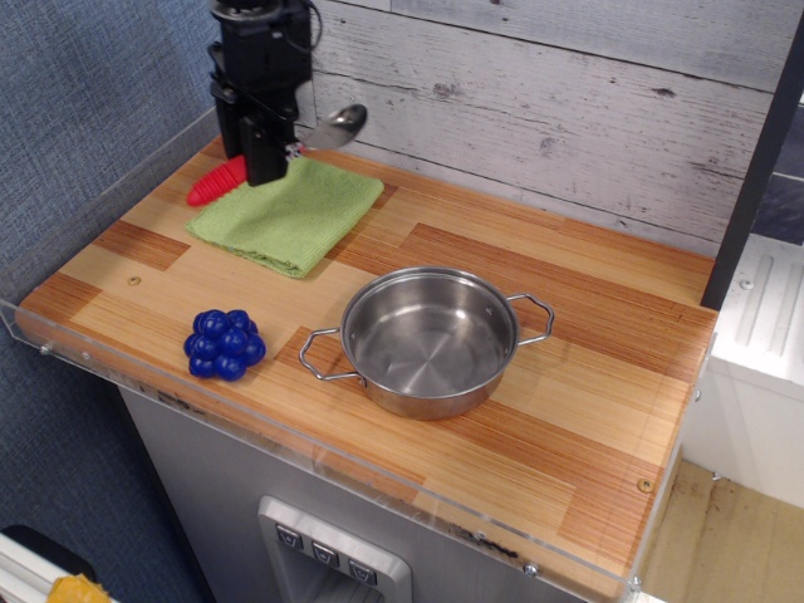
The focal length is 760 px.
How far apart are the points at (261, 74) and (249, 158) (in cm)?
5.2
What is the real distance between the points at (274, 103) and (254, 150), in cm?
3.5
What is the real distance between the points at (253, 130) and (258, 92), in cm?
2.2
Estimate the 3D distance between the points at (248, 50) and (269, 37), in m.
0.015
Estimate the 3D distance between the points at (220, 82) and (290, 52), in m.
0.067
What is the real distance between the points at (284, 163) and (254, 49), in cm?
7.7
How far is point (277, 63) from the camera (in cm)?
44.4
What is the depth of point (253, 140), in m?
0.452
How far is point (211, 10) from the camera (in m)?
0.418
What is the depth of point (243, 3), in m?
0.414
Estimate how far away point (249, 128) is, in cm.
44.9
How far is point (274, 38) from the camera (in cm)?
43.3
